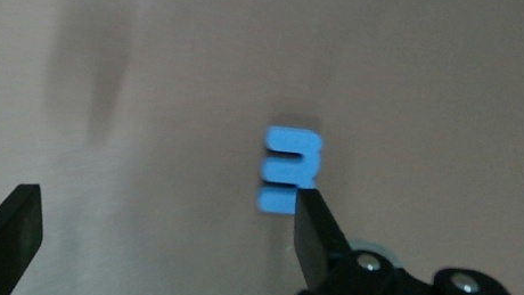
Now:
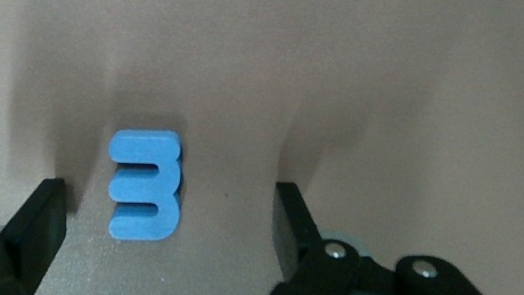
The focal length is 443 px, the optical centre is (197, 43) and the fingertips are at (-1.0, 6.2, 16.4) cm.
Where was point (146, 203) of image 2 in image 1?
[290, 184]
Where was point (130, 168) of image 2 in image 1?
[281, 155]
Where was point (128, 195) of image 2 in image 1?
[278, 176]
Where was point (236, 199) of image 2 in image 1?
[354, 186]
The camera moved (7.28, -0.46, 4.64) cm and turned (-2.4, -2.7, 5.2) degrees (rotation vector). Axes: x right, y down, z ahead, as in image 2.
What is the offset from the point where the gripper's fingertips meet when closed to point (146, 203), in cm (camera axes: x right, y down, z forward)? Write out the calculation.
Same point in image 1: (290, 184)
Lens distortion: small
Without the rotation = (290, 184) rotated by (2.4, 2.7, -5.2) degrees = (322, 155)
Shift in x = 322 − 146 = 176 px
Pixels from centre = 322 − 197 = 125 px
Depth = (focal length × move right − pixels from centre × move ahead) ÷ shift = (443 × 7.28 − 125 × 4.64) ÷ 176 = (3225.04 − 580) ÷ 176 = 2645.04 ÷ 176 = 15.0 cm
Right of the camera = (x − centre x) × depth ÷ focal length = (146 − 197) × 15.0 ÷ 443 = -1.7 cm
Down from the camera = (y − centre y) × depth ÷ focal length = (203 − 43) × 15.0 ÷ 443 = 5.4 cm
Offset = (right, down, depth) − fingertips = (-1.7, 5.4, 15.0) − (-1.0, 6.2, 16.4) = (-0.7, -0.8, -1.4) cm
Would the fingertips close on that exact spot? yes
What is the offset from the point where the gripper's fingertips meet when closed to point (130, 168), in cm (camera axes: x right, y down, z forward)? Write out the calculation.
Same point in image 1: (281, 155)
Lens distortion: small
Without the rotation = (281, 155) rotated by (2.4, 2.7, -5.2) degrees = (311, 128)
Shift in x = 311 − 130 = 181 px
Pixels from centre = 311 − 197 = 114 px
Depth = (focal length × move right − pixels from centre × move ahead) ÷ shift = (443 × 7.28 − 114 × 4.64) ÷ 181 = (3225.04 − 528.96) ÷ 181 = 2696.08 ÷ 181 = 14.9 cm
Right of the camera = (x − centre x) × depth ÷ focal length = (130 − 197) × 14.9 ÷ 443 = -2.3 cm
Down from the camera = (y − centre y) × depth ÷ focal length = (168 − 43) × 14.9 ÷ 443 = 4.2 cm
Offset = (right, down, depth) − fingertips = (-2.3, 4.2, 14.9) − (-1.0, 6.2, 16.4) = (-1.3, -2.0, -1.5) cm
Would the fingertips close on that exact spot? no
